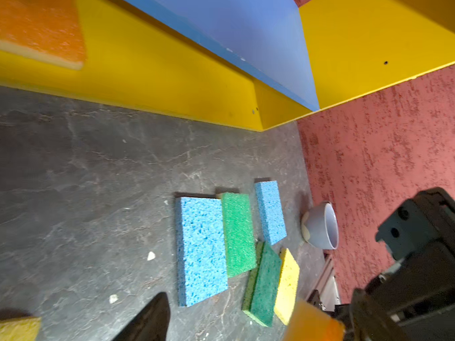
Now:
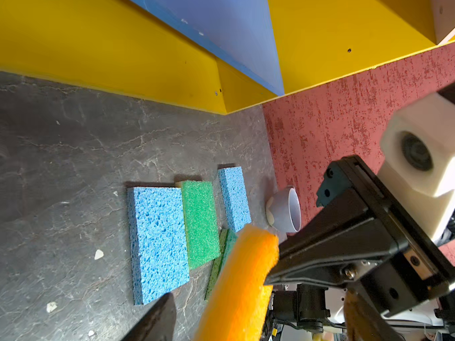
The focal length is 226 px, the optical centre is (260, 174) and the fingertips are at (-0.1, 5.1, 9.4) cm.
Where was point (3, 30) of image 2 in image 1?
[91, 69]
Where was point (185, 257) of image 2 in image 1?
[224, 265]
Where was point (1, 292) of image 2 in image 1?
[78, 280]
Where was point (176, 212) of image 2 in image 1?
[216, 222]
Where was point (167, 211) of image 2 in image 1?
[209, 220]
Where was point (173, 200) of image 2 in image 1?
[214, 210]
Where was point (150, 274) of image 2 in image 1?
[193, 278]
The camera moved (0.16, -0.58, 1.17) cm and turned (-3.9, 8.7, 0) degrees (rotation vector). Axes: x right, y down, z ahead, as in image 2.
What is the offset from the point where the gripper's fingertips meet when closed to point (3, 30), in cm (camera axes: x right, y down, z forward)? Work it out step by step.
Match in image 1: (91, 69)
Lens distortion: small, but non-square pixels can throw off triangulation
Depth ≈ 17.2 cm
Right of the camera ≈ -19.7 cm
Down from the camera ≈ -10.3 cm
From the fingertips = (right, down, depth) - fingertips = (-19.7, -10.3, 17.2) - (-0.1, 5.1, 9.4) = (-19.6, -15.4, 7.8) cm
Would the fingertips close on that exact spot? no
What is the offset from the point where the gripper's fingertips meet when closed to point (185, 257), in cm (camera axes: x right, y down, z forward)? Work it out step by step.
Match in image 1: (224, 265)
Lens distortion: small
With the camera's turn undone = (224, 265) rotated by (3.9, -8.7, 0) degrees = (189, 250)
Shift in y = 250 - 257 = -7 px, too small to triangulate
Depth ≈ 30.5 cm
Right of the camera ≈ -10.1 cm
Down from the camera ≈ 10.5 cm
From the fingertips = (right, down, depth) - fingertips = (-10.1, 10.5, 30.5) - (-0.1, 5.1, 9.4) = (-10.0, 5.4, 21.1) cm
Would the fingertips close on that exact spot? no
